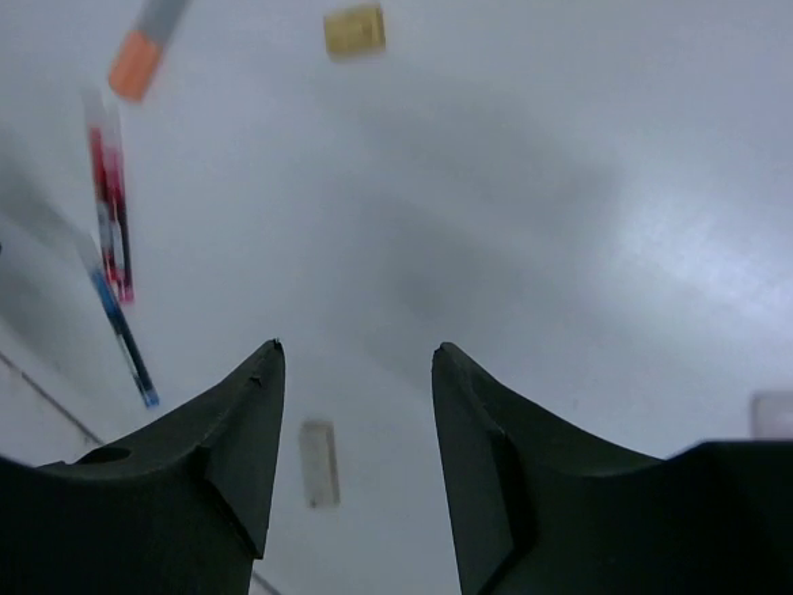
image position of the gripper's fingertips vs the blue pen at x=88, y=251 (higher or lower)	Lower.
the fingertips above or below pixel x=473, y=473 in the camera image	Above.
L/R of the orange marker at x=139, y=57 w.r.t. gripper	Left.
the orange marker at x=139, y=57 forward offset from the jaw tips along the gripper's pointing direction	26 cm.
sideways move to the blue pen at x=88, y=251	21 cm left.
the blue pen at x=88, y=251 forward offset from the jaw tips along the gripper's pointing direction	20 cm.
